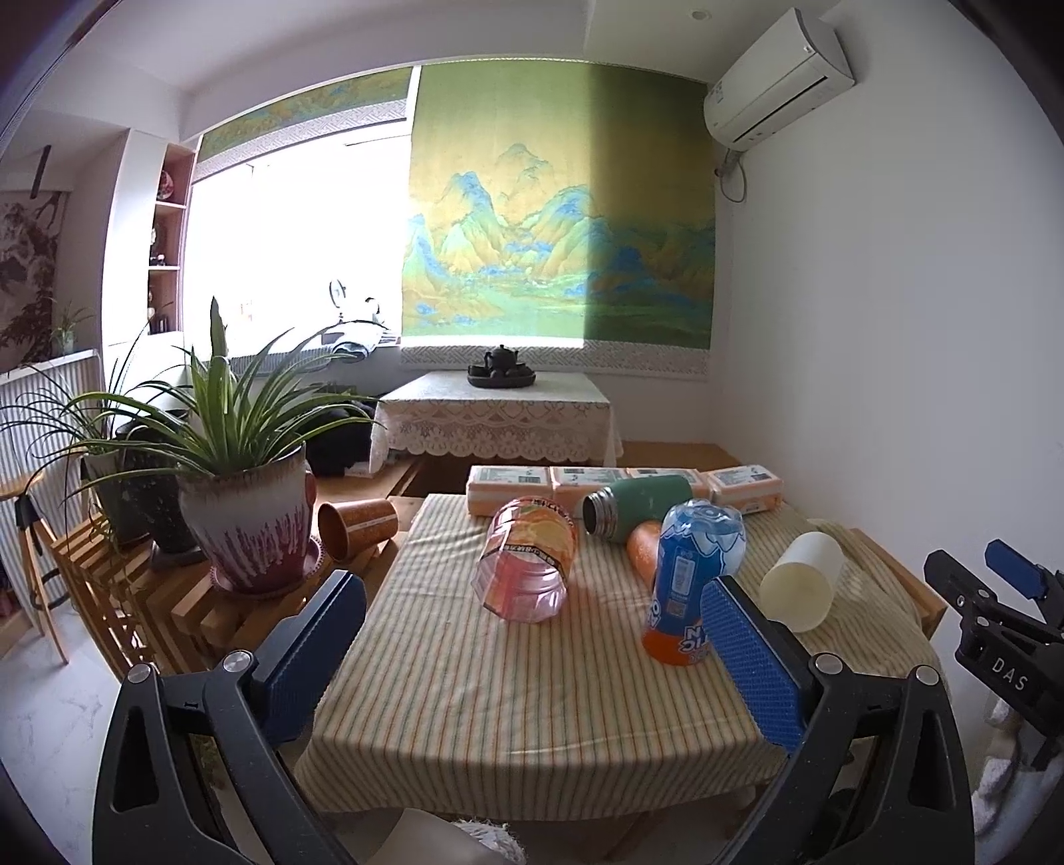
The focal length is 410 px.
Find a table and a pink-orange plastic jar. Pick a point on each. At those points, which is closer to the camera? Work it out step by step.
Table: pixel (505, 692), depth ≈ 26.2 cm
Pink-orange plastic jar: pixel (525, 559), depth ≈ 31.5 cm
Depths: 26.2 < 31.5
Closer to the camera: table
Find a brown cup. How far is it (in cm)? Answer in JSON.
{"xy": [357, 527], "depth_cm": 43.4}
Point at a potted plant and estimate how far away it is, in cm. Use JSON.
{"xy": [245, 525], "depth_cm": 30.5}
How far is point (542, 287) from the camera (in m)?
1.720
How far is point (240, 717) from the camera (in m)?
0.045
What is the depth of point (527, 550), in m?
0.315
